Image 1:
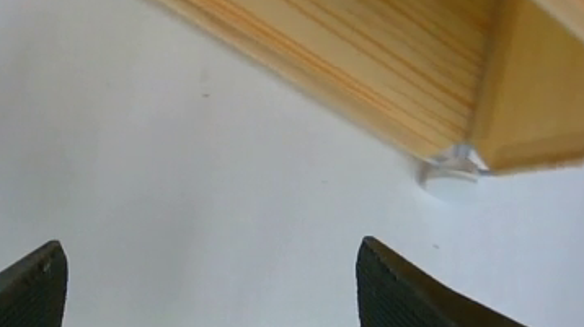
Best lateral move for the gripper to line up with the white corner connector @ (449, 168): right.
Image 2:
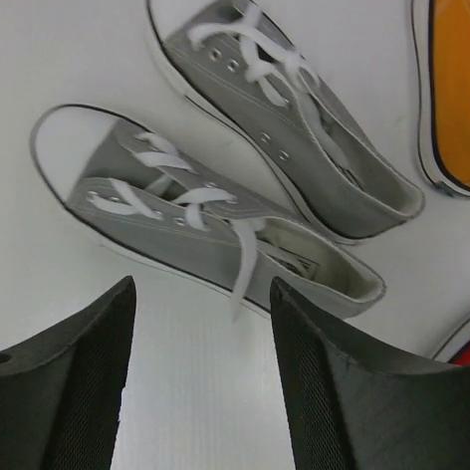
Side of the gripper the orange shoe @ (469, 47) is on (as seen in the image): right
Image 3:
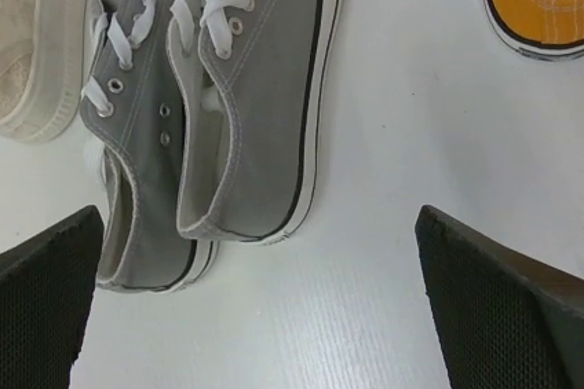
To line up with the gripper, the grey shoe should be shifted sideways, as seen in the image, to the right.
